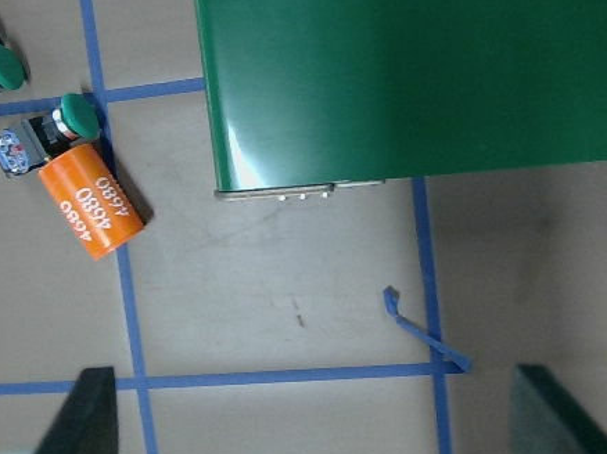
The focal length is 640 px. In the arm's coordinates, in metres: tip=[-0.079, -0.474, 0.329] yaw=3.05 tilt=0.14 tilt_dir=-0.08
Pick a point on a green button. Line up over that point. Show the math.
Green button: at (79, 115)
Going straight down, the gripper lands at: (344, 188)
Gap right in the image ≈ -0.200 m
Gap up in the image ≈ 0.044 m
Image right, in the arm's axes = (cos(yaw), sin(yaw)) = (cos(3.05), sin(3.05)) = (-0.996, 0.091)
Image up, in the arm's axes = (-sin(yaw), cos(yaw)) = (-0.091, -0.996)
Move = gap right × image right + gap up × image up = -0.200 × (-0.996, 0.091) + 0.044 × (-0.091, -0.996) = (0.195, -0.062) m
Target = tip + move = (-0.079, -0.474) + (0.195, -0.062) = (0.116, -0.536) m
Distance to move = √(0.195² + (-0.062)²) = 0.205 m
Lined up already (within 0.02 m)? 0.205 ≥ 0.02, so no
